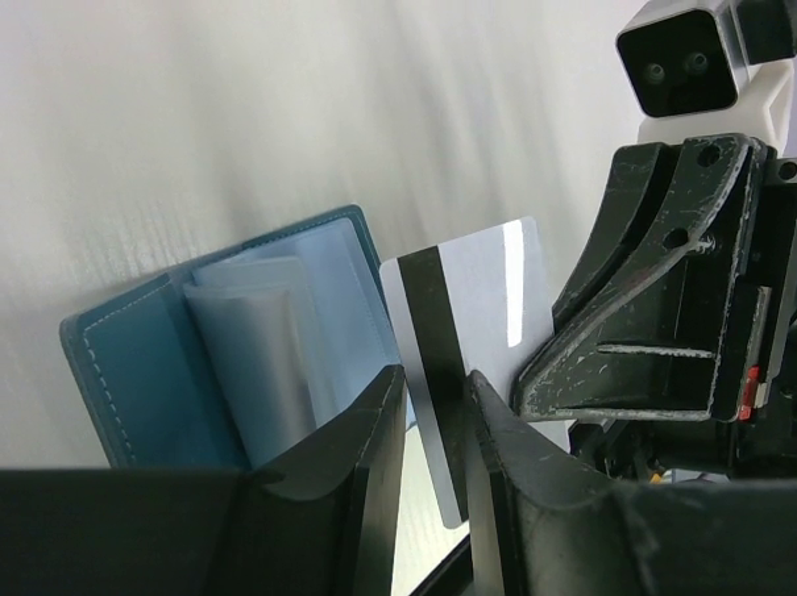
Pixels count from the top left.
1. What is the distance that the fingertips are from the card holder @ (138, 354) in mm?
Around 90 mm to the card holder @ (138, 354).
